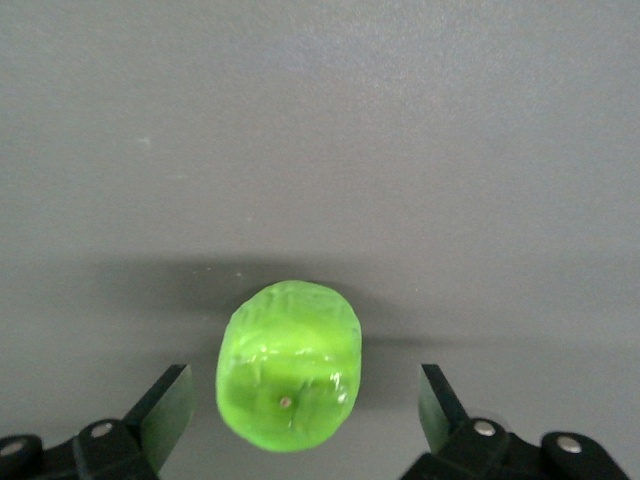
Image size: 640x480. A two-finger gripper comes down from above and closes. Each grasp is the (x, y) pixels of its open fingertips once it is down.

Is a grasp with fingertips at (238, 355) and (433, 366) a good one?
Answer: No

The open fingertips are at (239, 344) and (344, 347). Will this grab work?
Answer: No

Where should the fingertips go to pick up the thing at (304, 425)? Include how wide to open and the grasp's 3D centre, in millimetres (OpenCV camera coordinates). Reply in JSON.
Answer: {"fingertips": [[199, 344], [382, 362]], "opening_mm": 83, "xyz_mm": [-14, 51, 175]}

